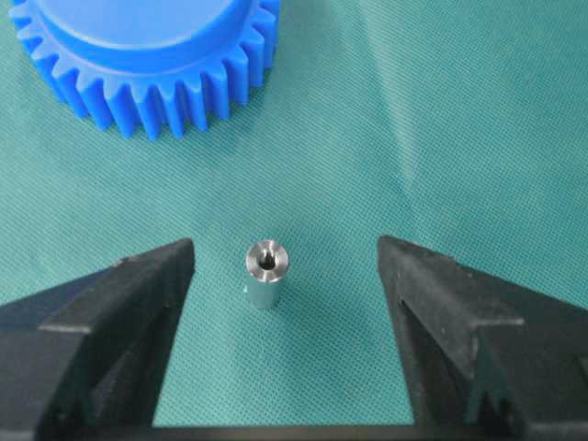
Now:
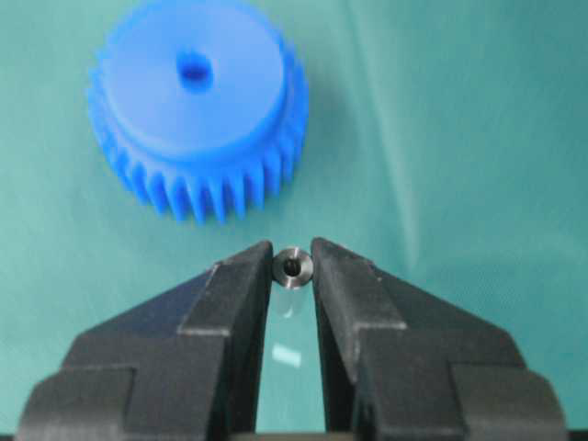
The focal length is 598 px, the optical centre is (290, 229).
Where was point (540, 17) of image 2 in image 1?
out of view
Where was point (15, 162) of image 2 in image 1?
out of view
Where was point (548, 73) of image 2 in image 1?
out of view
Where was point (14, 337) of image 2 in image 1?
out of view
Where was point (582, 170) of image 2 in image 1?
out of view
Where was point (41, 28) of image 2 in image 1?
out of view
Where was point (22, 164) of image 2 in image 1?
out of view
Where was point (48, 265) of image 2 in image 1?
out of view
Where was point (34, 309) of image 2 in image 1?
out of view
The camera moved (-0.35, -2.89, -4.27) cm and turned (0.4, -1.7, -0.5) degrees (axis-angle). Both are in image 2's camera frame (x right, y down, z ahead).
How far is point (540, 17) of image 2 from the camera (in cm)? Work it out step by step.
Same point in image 1: out of view, so can't triangulate
Depth ≈ 29.6 cm
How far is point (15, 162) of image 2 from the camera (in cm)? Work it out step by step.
Same point in image 1: out of view, so can't triangulate
Depth ≈ 25.4 cm
